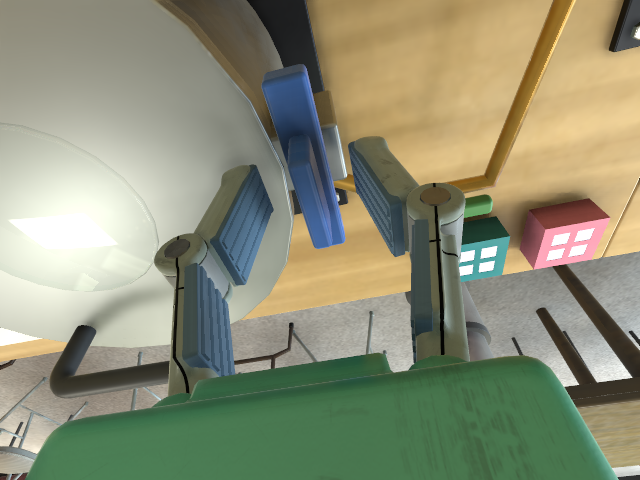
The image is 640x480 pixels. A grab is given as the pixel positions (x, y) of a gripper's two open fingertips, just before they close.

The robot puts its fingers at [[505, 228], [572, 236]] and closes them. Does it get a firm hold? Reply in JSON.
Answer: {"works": false, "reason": "finger_hits_object"}

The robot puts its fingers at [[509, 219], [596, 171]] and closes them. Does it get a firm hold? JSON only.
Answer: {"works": false, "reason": "slips"}

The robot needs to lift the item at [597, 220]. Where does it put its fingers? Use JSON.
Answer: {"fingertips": [[517, 238], [602, 201]]}

